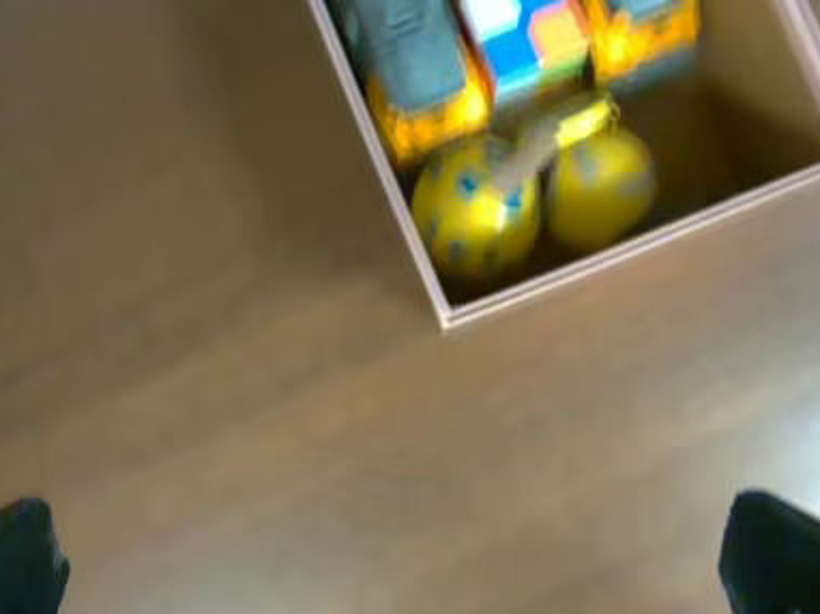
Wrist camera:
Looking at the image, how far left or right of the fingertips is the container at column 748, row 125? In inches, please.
7.0 in to the right
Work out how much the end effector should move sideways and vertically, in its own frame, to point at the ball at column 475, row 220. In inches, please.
1.4 in to the right / 1.8 in down
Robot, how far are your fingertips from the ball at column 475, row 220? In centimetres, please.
24.5 cm
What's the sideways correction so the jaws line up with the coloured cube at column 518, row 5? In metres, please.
0.059 m to the right
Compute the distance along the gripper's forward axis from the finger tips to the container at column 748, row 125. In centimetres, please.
28.3 cm
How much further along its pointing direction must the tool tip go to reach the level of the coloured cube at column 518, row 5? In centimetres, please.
29.7 cm
